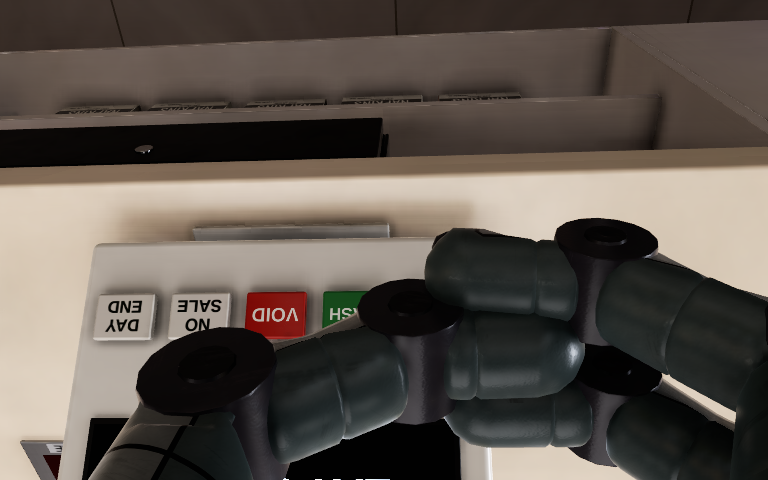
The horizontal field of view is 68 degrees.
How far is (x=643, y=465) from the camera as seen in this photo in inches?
3.54

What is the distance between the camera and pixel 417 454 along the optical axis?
0.38 m

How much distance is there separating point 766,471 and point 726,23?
107.3 cm

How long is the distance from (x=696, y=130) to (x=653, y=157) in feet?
0.89

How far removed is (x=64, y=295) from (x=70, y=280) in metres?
0.02

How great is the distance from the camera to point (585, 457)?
3.99 inches

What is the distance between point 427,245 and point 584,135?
0.45 metres

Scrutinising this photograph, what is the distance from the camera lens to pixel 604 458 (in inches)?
3.92

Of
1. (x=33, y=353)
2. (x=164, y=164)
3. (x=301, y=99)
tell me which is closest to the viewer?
(x=164, y=164)

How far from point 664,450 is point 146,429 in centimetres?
7.5

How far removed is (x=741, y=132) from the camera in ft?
1.85

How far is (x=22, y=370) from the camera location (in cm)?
56.3

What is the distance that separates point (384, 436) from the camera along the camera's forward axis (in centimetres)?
38.4

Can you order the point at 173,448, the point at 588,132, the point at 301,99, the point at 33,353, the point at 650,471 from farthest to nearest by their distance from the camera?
the point at 301,99
the point at 588,132
the point at 33,353
the point at 650,471
the point at 173,448

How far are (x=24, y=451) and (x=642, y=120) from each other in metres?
0.85

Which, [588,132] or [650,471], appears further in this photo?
[588,132]

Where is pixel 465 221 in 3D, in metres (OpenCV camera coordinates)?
(0.065, -0.015, 0.453)

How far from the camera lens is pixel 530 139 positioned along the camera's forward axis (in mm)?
783

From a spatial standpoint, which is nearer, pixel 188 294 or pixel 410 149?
pixel 188 294

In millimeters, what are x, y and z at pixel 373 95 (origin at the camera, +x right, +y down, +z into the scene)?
(-19, -255, 1009)

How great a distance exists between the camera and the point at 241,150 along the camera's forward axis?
1.644 feet

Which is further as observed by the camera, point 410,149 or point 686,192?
point 410,149

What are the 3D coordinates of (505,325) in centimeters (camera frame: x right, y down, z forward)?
(2.0, 1.4, 9.3)
